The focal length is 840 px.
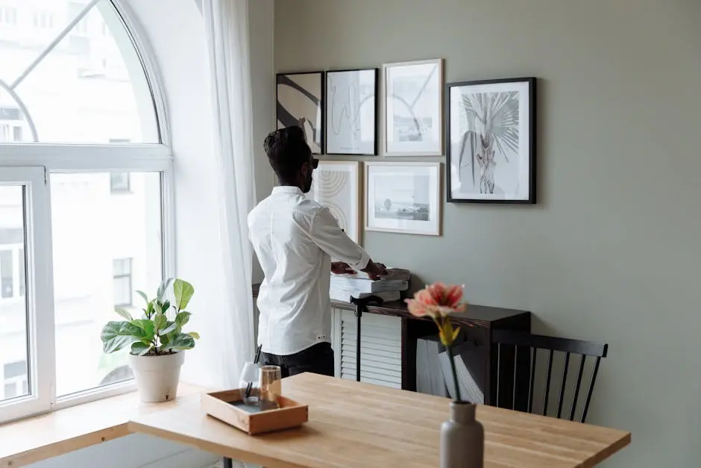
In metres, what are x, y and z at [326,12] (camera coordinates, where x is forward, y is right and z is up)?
(4.23, -0.12, 1.12)

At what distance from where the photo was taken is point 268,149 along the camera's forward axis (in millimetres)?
3289

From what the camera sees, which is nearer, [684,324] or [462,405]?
[462,405]

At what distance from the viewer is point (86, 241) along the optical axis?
4.07 m

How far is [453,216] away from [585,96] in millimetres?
797

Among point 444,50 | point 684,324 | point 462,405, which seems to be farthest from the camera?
point 444,50

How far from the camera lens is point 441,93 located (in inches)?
149

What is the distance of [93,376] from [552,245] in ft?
7.49

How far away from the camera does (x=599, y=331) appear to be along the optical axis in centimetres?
341

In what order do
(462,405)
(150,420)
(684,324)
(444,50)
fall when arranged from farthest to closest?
(444,50)
(684,324)
(150,420)
(462,405)

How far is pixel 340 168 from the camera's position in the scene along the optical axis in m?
4.20

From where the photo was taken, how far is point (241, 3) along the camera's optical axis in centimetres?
406

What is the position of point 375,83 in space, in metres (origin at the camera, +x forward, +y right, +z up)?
(4.02, 0.12, 0.72)

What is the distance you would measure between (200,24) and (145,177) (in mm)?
833

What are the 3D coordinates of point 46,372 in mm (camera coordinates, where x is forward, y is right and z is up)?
(3797, -1374, -624)

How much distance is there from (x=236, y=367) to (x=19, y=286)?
3.50 feet

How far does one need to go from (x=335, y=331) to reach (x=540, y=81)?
1.49m

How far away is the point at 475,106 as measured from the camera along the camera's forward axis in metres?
3.68

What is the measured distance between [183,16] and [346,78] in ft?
2.82

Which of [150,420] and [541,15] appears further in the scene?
[541,15]

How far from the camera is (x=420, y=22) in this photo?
3.88 meters

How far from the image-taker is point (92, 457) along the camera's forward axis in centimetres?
381

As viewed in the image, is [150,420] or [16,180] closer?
[150,420]
